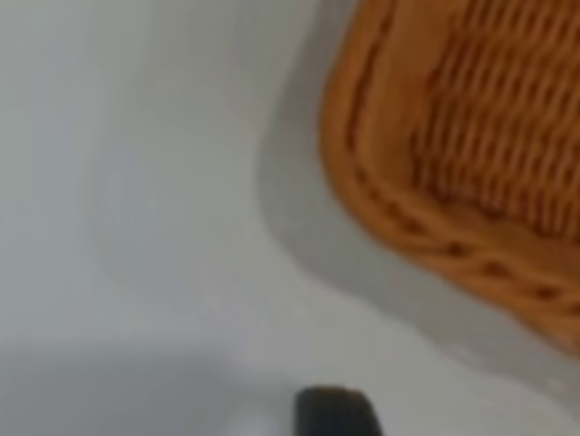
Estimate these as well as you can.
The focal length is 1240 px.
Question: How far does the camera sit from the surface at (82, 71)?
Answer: 17.3 inches.

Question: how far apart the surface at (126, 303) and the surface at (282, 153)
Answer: 3.0 inches.

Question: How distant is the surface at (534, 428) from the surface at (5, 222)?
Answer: 7.7 inches.

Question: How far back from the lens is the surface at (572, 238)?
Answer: 17.1 inches.

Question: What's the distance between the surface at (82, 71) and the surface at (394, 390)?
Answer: 6.2 inches.

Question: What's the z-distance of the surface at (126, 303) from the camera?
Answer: 16.9 inches.

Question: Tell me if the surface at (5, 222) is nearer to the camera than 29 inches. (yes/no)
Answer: Yes.

